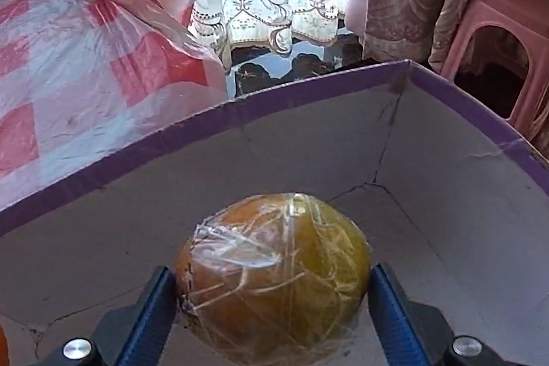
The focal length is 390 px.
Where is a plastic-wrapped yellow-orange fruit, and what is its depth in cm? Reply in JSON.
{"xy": [273, 275], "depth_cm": 9.6}
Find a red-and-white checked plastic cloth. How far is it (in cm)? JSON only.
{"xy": [13, 38], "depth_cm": 26.1}
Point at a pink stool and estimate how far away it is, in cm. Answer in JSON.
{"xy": [509, 1], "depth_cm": 72.4}
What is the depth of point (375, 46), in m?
1.06
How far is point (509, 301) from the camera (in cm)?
19.8
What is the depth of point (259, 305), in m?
0.09
